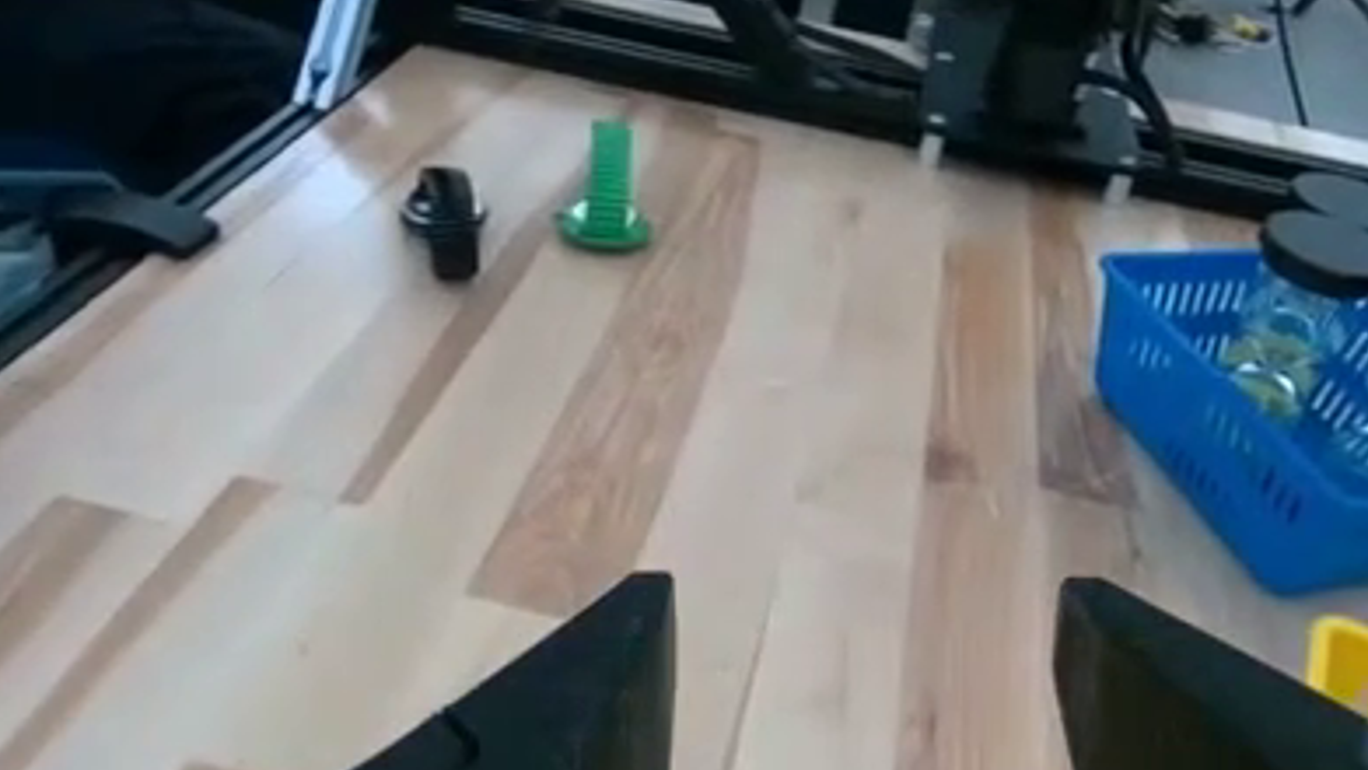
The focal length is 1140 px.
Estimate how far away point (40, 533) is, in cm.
33.6
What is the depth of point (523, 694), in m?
0.078
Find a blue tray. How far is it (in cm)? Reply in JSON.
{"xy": [1334, 397], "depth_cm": 43.0}
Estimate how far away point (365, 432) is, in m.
0.393
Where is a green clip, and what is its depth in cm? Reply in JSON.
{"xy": [603, 194], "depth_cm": 51.0}
